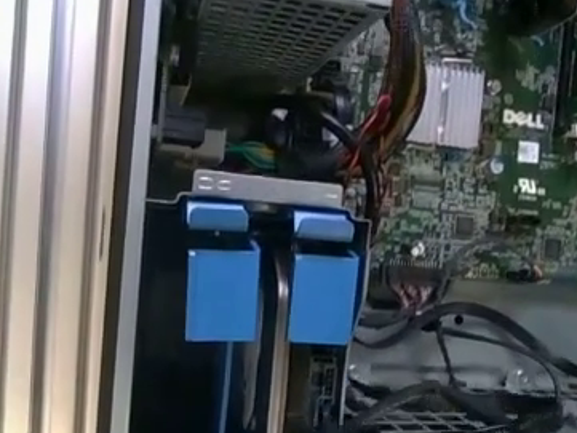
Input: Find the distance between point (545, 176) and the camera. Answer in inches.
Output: 14.1
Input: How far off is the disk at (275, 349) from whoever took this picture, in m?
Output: 0.189
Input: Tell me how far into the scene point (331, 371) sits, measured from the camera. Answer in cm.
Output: 19.1
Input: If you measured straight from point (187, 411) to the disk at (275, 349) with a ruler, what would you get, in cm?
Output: 15.3
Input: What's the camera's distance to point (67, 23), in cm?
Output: 32.7
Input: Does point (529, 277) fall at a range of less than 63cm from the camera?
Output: yes
